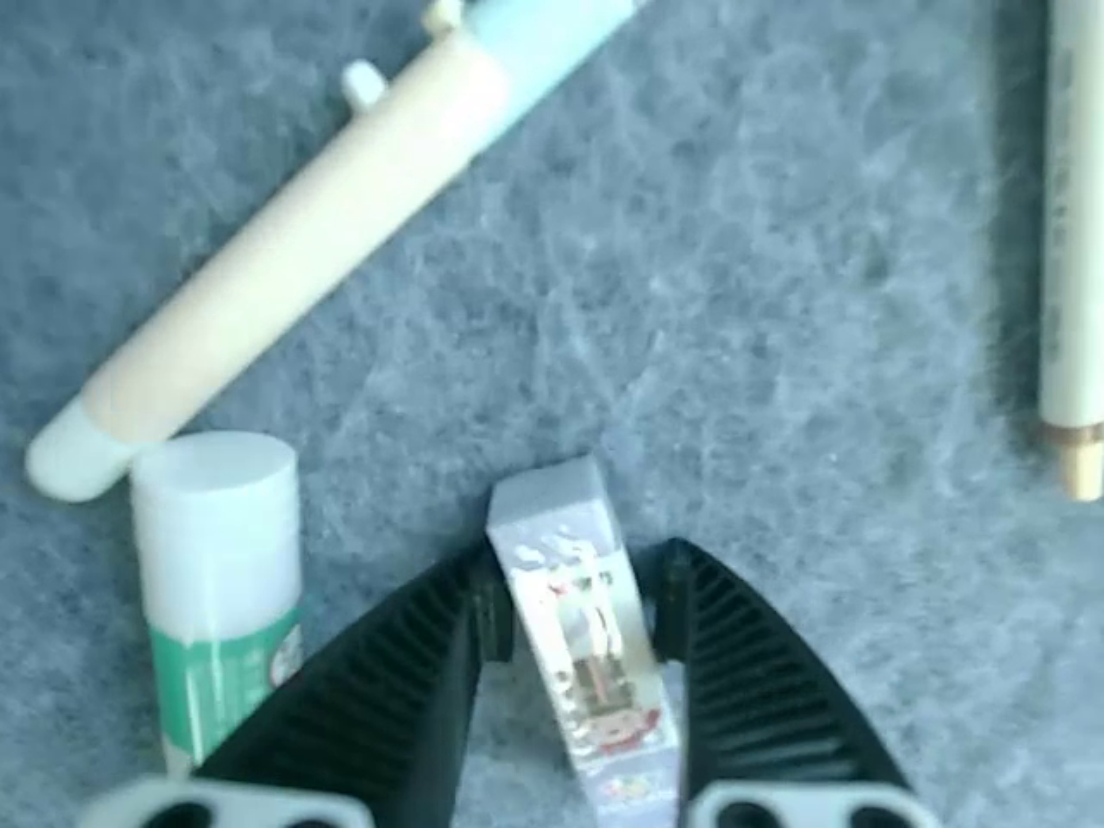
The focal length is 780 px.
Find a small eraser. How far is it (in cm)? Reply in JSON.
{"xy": [578, 640], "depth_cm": 10.3}
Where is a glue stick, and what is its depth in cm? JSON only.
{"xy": [216, 571], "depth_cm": 9.9}
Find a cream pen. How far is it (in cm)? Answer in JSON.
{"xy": [295, 242], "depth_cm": 9.2}
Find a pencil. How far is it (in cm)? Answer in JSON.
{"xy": [1073, 242], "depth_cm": 9.6}
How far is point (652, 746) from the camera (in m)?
0.110
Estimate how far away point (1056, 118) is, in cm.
9.2
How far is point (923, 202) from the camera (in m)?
0.101
